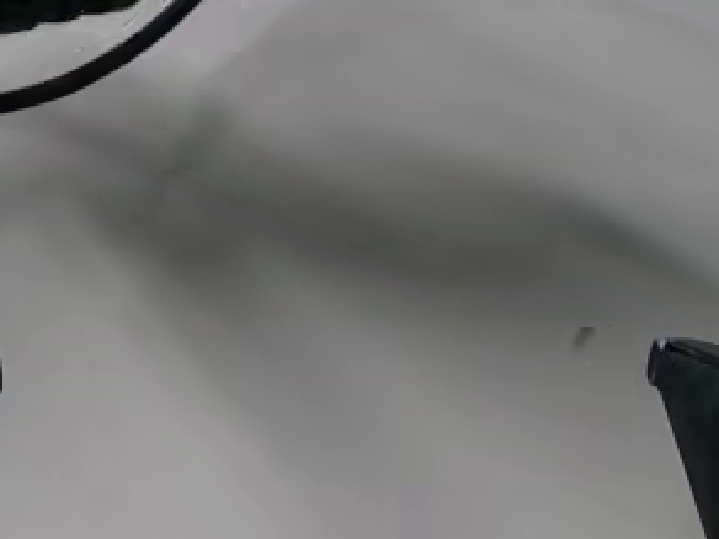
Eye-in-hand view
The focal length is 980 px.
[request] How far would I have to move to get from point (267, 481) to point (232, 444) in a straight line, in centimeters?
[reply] 1.2 centimeters
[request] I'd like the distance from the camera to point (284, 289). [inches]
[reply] 8.7 inches
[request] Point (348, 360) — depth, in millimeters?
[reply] 206 millimeters
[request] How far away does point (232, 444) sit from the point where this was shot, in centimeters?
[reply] 19.8 centimeters
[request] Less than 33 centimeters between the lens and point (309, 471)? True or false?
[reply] true
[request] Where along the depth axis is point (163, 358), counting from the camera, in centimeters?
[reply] 21.6 centimeters
